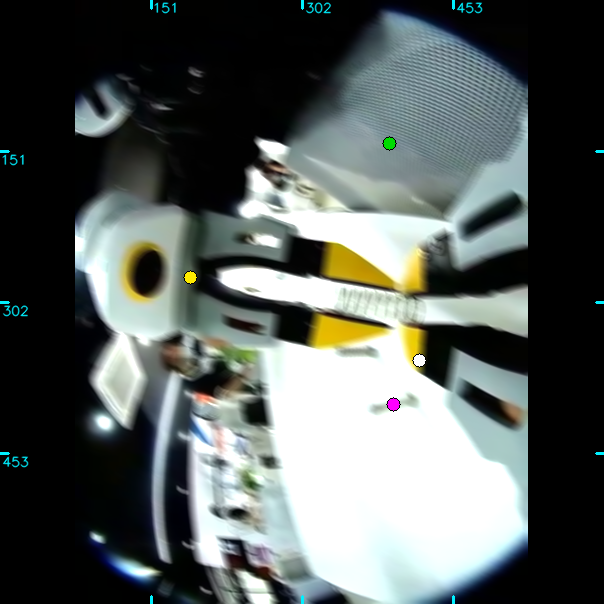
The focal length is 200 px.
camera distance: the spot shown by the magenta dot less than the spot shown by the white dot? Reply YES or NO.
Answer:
NO.
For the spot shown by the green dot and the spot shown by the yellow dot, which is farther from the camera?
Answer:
The spot shown by the green dot is more distant.
